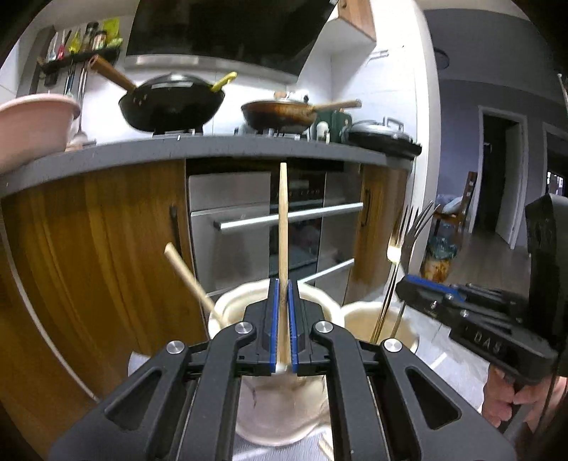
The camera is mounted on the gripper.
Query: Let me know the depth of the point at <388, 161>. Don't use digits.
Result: Seventy-seven centimetres.
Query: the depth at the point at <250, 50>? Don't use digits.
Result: Seventy-six centimetres.
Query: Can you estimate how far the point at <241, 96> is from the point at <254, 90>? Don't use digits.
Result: Eight centimetres.
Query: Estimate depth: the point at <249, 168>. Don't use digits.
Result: Fifty-one centimetres.
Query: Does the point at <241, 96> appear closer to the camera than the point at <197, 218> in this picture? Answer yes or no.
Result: No.
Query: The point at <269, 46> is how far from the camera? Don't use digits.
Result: Seventy-seven centimetres.
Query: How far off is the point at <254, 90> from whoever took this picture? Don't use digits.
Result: Ninety-five centimetres.
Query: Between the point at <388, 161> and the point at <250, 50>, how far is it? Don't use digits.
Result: Eighty-one centimetres.
